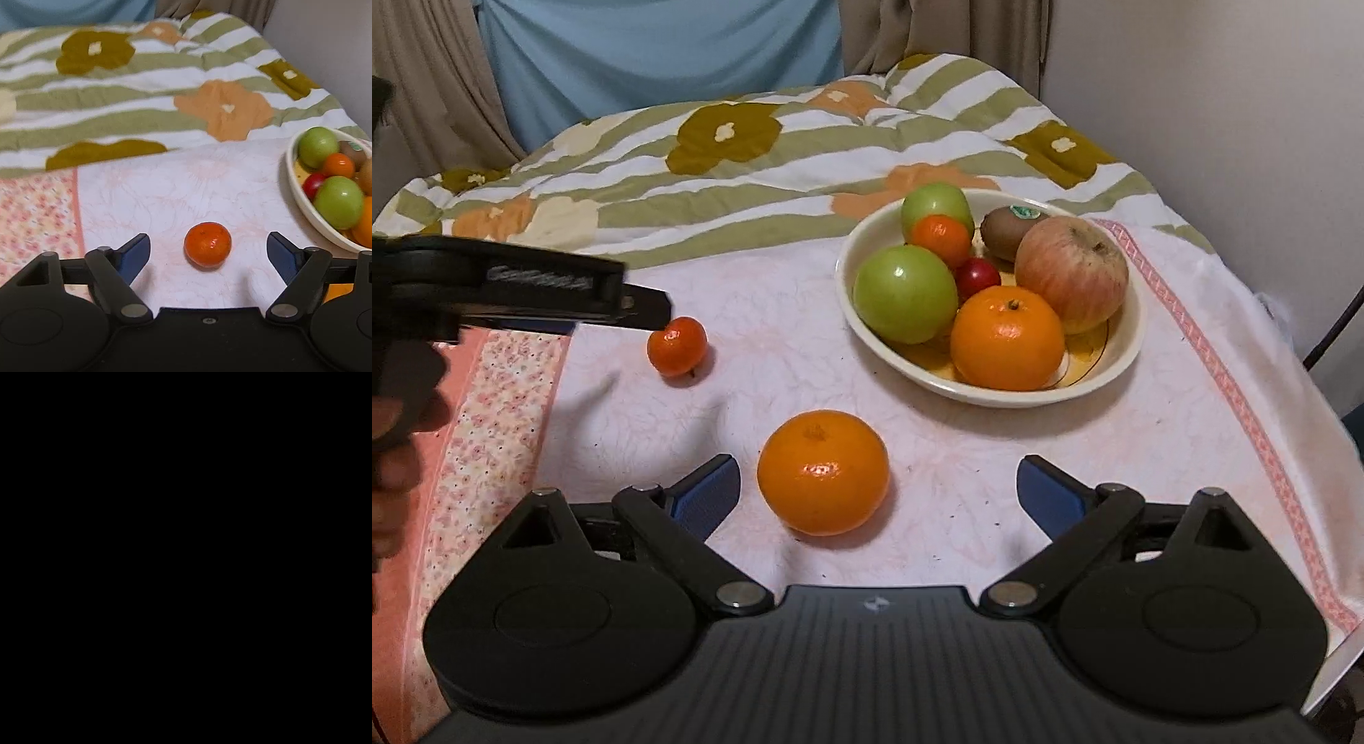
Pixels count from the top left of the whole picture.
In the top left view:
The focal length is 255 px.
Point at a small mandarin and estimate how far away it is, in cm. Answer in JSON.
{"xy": [208, 244], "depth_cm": 19.5}
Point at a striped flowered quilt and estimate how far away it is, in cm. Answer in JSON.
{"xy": [111, 86], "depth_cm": 61.2}
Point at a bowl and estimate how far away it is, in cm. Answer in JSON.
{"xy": [292, 182], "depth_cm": 25.6}
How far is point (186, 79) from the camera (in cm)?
69.1
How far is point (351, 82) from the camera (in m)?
0.916
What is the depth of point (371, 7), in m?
0.680
